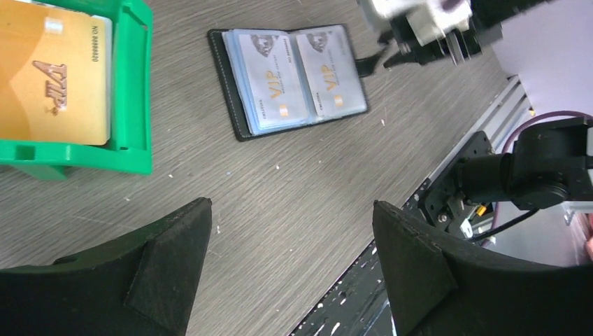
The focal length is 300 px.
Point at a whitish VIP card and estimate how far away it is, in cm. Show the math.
Position in the image: (322, 42)
Edge pixels: (319, 28), (343, 115)
Apparent size = √((343 − 319)² + (115 − 28)²) = 90 px
Physical size ≈ 9.8 cm
Depth = focal length × physical size ÷ apparent size = 300 × 9.8 ÷ 90 = 32.7 cm
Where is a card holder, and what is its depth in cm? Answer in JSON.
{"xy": [367, 63], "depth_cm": 36.8}
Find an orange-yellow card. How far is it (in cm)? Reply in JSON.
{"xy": [54, 40], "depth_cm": 18.4}
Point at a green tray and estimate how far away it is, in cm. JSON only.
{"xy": [42, 159], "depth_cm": 13.6}
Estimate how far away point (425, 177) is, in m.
0.396
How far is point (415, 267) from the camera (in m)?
0.096
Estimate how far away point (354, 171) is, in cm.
33.4
